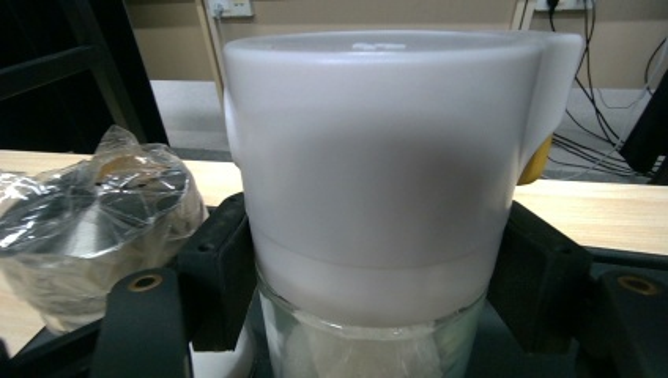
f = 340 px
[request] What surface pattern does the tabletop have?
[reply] Light wood grain
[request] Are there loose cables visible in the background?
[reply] Yes, several dark cables hang down and bunch up at the right.
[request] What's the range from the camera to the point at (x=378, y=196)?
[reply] The point at (x=378, y=196) sits about 44 mm away.
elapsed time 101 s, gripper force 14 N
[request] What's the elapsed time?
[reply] 101 s
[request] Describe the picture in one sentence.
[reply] Black gripper jaws sit either side of a white plastic container stacked on a clear glass one, with a plastic-wrapped metallic item to the left and a light wood surface behind.
